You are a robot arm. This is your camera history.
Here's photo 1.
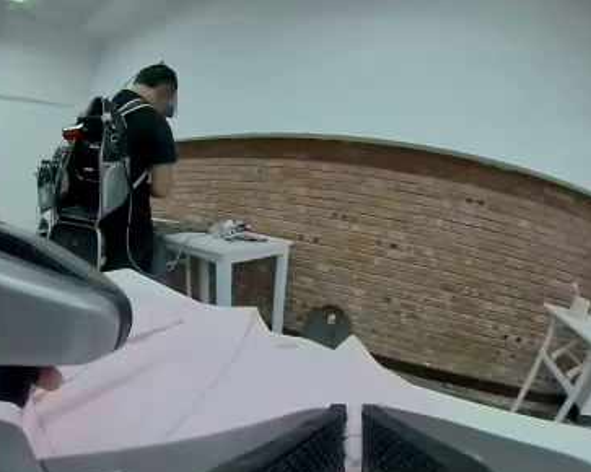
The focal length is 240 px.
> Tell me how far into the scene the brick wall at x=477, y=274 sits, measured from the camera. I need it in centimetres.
113.5
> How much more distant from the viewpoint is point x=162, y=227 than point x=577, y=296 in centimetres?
83.0
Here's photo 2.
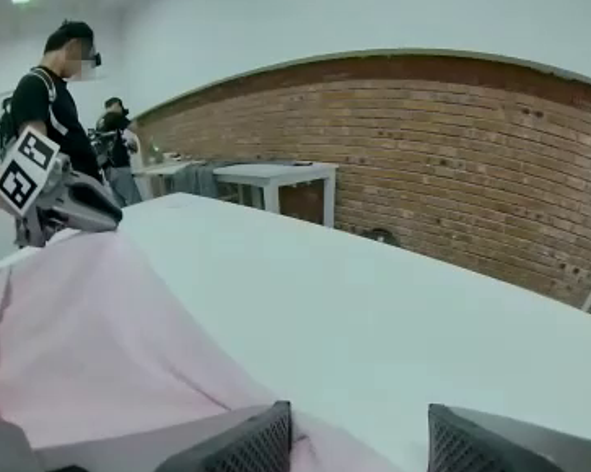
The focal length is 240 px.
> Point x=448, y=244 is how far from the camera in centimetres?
129.3
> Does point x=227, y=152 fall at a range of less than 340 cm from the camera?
Yes.
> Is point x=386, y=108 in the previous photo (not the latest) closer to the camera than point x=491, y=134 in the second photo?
No.
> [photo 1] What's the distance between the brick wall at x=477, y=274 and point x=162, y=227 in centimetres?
186.9
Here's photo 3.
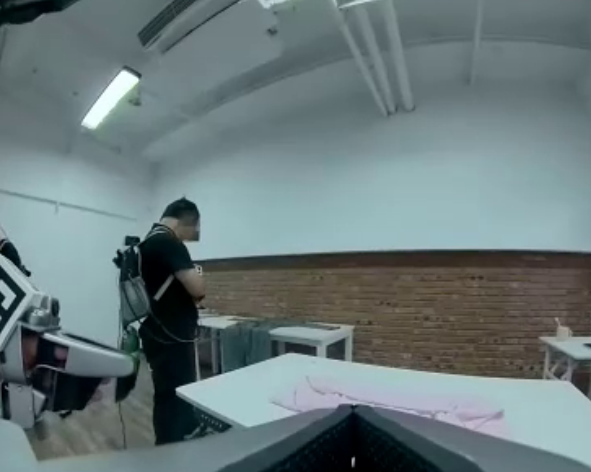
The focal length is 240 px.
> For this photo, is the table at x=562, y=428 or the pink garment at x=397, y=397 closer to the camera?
table
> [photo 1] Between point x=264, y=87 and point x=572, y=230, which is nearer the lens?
point x=572, y=230
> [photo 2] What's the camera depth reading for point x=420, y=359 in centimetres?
15.1
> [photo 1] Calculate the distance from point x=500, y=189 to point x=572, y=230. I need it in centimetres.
51.6
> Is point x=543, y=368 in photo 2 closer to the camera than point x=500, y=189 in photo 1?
Yes.
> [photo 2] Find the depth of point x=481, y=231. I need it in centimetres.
114.6
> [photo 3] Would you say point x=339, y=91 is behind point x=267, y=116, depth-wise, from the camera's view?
No.
